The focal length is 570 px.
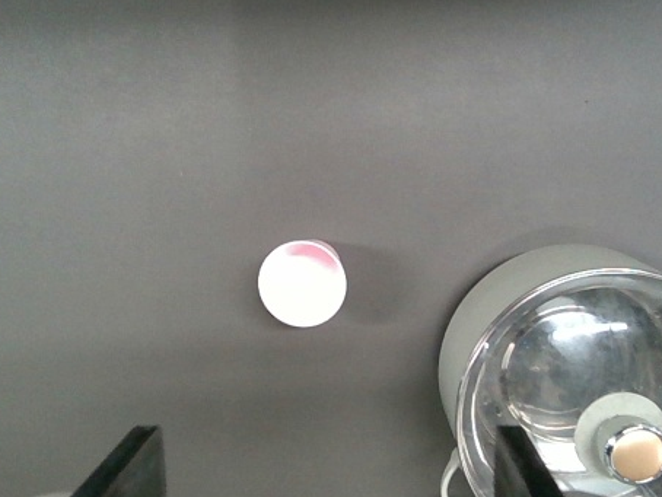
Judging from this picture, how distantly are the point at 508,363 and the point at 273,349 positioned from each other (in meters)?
0.24

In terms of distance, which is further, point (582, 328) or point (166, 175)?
point (166, 175)

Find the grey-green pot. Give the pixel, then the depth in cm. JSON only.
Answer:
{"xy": [499, 318], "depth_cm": 43.7}

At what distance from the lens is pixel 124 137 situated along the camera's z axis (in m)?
0.57

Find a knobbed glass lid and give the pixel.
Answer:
(610, 401)

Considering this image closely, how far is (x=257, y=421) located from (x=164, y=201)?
25.0 centimetres

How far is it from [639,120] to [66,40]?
0.57 meters

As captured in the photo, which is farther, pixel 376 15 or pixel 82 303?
pixel 82 303

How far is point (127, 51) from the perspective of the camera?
56.3 centimetres

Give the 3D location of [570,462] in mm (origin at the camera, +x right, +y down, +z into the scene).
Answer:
(221, 198, 509)

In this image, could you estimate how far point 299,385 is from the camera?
0.59 m

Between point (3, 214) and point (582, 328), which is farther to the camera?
point (3, 214)

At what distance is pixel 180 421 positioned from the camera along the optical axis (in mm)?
610

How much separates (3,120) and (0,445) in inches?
13.80

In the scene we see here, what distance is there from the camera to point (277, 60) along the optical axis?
552mm

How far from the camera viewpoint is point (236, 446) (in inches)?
23.98

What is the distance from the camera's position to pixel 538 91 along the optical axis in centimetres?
53.6

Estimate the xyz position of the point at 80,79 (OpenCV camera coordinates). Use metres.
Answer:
(-0.249, -0.169, 0.570)

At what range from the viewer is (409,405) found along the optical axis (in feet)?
1.93
